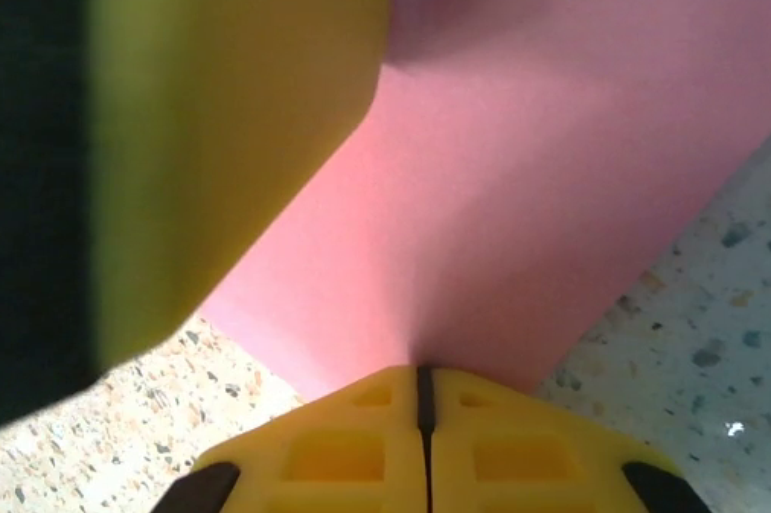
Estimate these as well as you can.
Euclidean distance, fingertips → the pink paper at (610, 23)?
That's about 62 mm.
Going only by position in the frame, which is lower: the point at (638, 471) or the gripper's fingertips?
In the frame, the point at (638, 471) appears lower than the gripper's fingertips.
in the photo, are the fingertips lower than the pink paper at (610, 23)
Yes.
